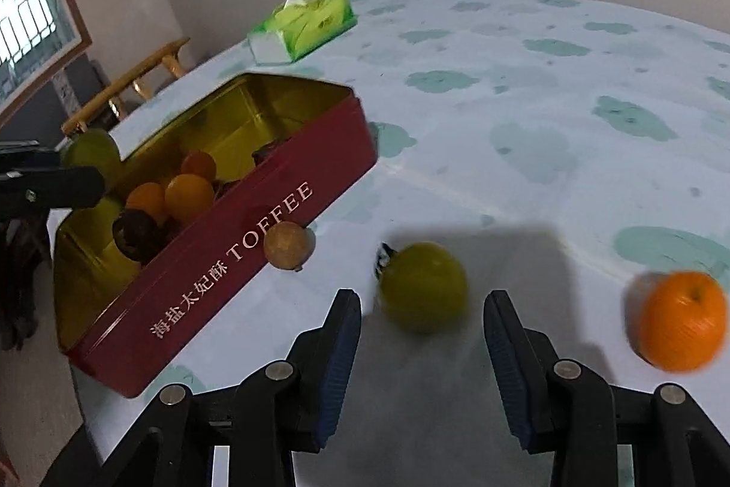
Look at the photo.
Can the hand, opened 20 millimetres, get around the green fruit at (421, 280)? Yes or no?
no
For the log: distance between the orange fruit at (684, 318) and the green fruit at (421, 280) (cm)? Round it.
Around 10 centimetres, point to point.
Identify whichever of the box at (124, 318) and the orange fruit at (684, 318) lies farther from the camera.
The box, it's more distant.
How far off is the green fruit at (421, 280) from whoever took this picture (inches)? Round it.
It's 5 inches away.
